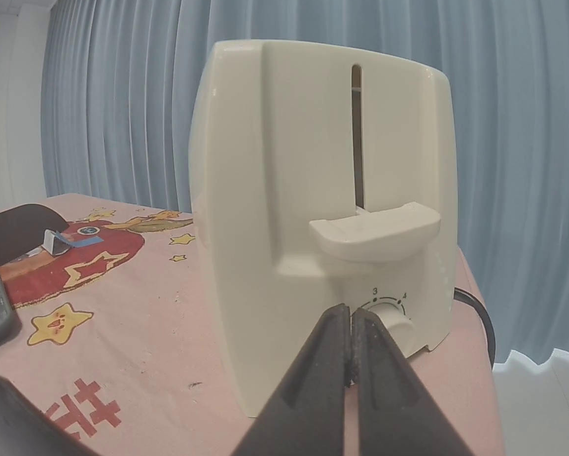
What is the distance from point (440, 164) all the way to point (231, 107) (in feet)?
0.290

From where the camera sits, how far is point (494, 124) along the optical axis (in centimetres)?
50.2

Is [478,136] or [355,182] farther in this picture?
[478,136]

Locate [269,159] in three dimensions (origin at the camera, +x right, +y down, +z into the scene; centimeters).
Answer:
(-0.5, -2.2, 8.3)

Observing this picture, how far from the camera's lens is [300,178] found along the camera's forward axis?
0.087 m

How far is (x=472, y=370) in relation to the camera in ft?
0.358

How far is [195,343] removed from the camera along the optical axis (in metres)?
0.171

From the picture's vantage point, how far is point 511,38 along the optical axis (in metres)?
0.387

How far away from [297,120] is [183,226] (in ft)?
1.245

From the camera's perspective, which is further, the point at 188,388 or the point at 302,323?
the point at 188,388

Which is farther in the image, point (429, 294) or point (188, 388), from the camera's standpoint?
point (188, 388)

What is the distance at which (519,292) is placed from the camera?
63.1 cm

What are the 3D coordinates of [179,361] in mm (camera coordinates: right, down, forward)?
(-68, 83, 156)

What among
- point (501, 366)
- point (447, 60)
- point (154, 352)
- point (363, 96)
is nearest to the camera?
point (363, 96)

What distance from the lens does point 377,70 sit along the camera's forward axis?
0.280 ft

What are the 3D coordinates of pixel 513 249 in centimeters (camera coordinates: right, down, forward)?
(69.9, 10.3, 60.5)

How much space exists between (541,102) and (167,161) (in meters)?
1.493

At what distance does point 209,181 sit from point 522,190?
83.1 centimetres

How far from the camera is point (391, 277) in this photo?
102 millimetres

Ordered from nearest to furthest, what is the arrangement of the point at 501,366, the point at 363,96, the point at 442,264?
the point at 363,96, the point at 442,264, the point at 501,366

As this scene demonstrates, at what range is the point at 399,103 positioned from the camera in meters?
0.090

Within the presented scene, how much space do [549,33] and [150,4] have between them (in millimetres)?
1828

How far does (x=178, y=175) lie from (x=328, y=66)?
1.224 meters
